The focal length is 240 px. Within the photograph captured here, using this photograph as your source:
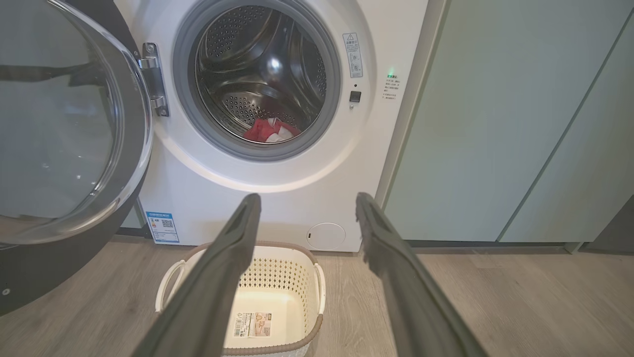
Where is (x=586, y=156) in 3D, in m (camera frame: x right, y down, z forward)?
(0.734, -0.040, 0.622)

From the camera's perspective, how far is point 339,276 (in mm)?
697

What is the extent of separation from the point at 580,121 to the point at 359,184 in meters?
0.568

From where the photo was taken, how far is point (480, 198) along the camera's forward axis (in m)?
0.672

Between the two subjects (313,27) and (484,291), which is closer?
(313,27)

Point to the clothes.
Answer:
[270,130]

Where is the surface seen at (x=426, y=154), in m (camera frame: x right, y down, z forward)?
(0.264, -0.040, 0.585)

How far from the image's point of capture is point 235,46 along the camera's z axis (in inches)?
18.83

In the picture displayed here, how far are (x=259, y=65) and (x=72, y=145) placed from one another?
1.132 ft

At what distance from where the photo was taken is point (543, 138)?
58.4 cm

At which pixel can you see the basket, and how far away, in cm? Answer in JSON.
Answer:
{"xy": [277, 292], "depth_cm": 62.1}

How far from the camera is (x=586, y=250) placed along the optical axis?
89.3 centimetres

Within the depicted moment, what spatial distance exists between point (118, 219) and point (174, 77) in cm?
28.6

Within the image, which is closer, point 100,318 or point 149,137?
point 149,137

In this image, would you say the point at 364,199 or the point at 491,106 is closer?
the point at 364,199

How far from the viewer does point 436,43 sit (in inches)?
18.00

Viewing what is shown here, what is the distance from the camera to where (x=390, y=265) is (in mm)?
74

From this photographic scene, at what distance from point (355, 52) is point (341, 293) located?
1.920ft

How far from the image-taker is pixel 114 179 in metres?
0.368
